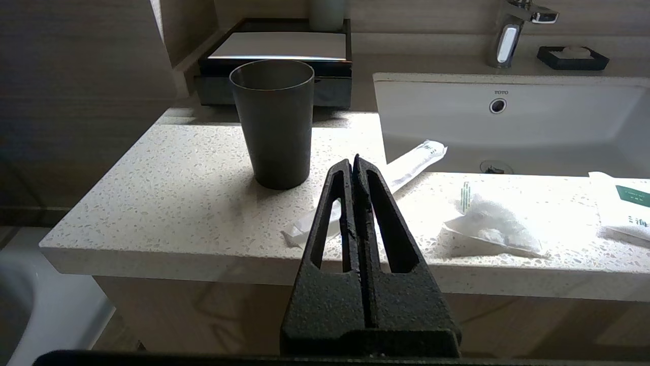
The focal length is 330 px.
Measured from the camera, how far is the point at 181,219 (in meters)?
0.311

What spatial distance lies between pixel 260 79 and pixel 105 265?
9.06 inches

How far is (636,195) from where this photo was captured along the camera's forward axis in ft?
1.105

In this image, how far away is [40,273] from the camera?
612mm

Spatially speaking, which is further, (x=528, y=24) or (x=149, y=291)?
(x=528, y=24)

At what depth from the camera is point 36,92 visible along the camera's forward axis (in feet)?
1.888

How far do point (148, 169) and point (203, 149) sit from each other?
0.066 m

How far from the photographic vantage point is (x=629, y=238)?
0.286m

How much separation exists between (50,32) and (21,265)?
0.425 m

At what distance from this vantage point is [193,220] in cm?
31.0

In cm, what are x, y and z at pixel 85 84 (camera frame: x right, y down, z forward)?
(-40.8, -17.8, 56.1)

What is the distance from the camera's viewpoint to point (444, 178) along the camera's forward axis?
1.132 feet

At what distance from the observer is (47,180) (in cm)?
70.3

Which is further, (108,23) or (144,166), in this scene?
(108,23)

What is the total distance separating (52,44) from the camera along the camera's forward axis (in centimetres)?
52.3

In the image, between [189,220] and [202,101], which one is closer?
[189,220]

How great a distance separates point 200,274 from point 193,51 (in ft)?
1.581

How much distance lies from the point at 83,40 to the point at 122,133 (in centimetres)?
16.3

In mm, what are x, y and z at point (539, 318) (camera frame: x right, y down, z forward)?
(204, 124, 315)

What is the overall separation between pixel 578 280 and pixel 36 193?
96.0 cm

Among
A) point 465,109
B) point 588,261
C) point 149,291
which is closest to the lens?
point 588,261

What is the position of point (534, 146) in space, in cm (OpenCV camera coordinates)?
(42.2, -8.5, 66.7)

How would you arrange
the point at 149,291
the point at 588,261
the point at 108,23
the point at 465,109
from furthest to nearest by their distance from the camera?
the point at 465,109, the point at 108,23, the point at 149,291, the point at 588,261
